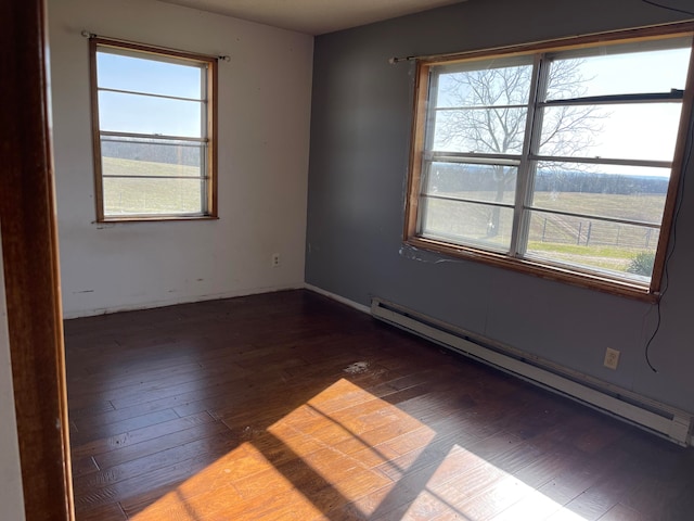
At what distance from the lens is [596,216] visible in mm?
2910

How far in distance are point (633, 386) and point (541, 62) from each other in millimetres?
1909

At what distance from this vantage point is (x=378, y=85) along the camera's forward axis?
410 centimetres

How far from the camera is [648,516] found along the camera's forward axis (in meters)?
2.01

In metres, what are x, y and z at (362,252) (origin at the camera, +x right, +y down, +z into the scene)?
(0.13, -0.07, 4.41)

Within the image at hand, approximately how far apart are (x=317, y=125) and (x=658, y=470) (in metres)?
3.68

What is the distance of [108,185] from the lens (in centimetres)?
388

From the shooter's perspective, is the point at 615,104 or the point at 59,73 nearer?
the point at 615,104

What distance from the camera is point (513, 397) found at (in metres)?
2.97

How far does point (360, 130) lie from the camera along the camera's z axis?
170 inches

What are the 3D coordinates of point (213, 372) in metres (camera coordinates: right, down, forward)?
(-0.80, 0.67, 3.08)

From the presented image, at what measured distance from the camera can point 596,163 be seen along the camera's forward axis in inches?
113

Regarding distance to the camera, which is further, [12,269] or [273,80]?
[273,80]

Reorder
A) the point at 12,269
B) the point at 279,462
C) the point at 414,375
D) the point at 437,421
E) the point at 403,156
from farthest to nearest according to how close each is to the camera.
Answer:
the point at 403,156
the point at 414,375
the point at 437,421
the point at 279,462
the point at 12,269

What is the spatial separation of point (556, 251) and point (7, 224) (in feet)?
10.0

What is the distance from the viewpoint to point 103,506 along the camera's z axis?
6.27 feet

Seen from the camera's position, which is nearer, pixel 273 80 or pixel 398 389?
pixel 398 389

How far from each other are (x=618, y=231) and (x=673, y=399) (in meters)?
0.90

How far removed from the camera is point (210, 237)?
14.6 feet

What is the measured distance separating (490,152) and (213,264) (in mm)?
2504

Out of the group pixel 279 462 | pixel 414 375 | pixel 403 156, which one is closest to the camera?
pixel 279 462

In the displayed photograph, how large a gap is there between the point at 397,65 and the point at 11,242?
12.4 feet

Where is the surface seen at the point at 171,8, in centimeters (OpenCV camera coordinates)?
(-131, -189, 387)
